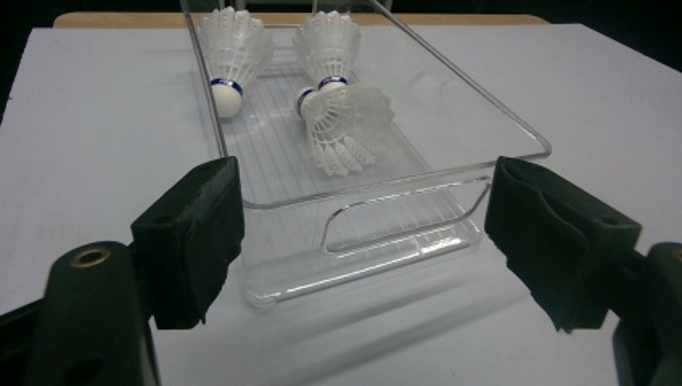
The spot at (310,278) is 0 mm above the work surface.
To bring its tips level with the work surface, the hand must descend 89 mm.
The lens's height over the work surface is 167 mm.
